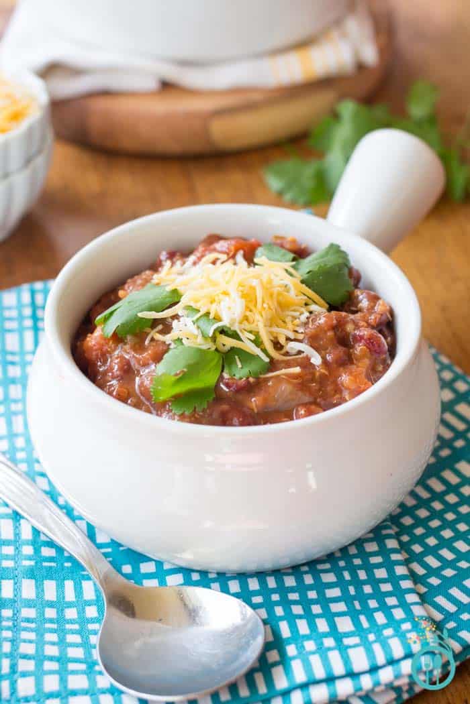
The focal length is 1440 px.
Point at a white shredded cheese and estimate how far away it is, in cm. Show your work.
Pixel: (240, 304)
Edges: (153, 280), (322, 311)
Apparent size = √((322 - 153)² + (311 - 280)²) = 172 px
Real size ≈ 5.5 cm
Depth = focal length × real size / apparent size = 1440 × 5.5 / 172 = 46.0 cm
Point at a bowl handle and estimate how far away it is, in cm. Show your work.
Pixel: (387, 187)
Edges: (355, 232), (421, 139)
Apparent size = √((421 - 355)² + (232 - 139)²) = 114 px
Real size ≈ 4.3 cm
Depth = focal length × real size / apparent size = 1440 × 4.3 / 114 = 54.3 cm
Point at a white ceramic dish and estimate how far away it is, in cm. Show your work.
Pixel: (246, 464)
Edges: (102, 528), (440, 190)
Apparent size = √((440 - 102)² + (528 - 190)²) = 478 px
Real size ≈ 14.6 cm
Depth = focal length × real size / apparent size = 1440 × 14.6 / 478 = 44.0 cm
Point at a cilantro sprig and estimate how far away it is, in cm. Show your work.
Pixel: (317, 269)
Edges: (262, 245), (352, 285)
Apparent size = √((352 - 262)² + (285 - 245)²) = 98 px
Real size ≈ 3.2 cm
Depth = focal length × real size / apparent size = 1440 × 3.2 / 98 = 47.0 cm
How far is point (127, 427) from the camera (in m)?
0.428
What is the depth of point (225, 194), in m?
0.694
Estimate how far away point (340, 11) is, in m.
0.716
